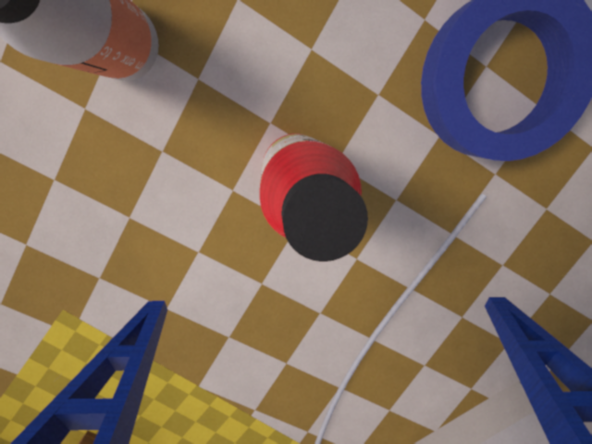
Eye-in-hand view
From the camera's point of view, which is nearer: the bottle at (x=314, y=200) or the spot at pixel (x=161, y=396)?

the bottle at (x=314, y=200)

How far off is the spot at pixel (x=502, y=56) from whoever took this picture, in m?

0.252 metres

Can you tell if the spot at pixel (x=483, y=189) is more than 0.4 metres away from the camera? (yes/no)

no

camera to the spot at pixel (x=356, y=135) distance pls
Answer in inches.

10.2 inches

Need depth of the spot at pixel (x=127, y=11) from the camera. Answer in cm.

18.3 centimetres

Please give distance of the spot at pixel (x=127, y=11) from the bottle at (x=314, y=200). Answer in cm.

15.2 centimetres

